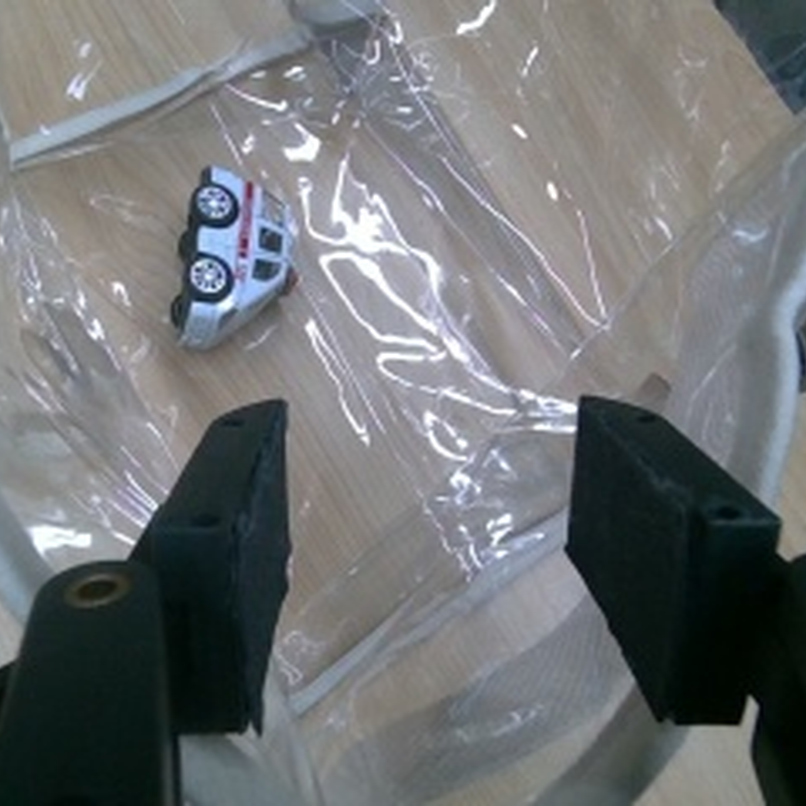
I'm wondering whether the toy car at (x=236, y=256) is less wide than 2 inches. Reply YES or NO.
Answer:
YES
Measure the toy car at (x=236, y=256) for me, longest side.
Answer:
Around 2.2 inches, longest side.
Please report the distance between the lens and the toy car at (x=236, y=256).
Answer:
The depth is 9.9 inches.
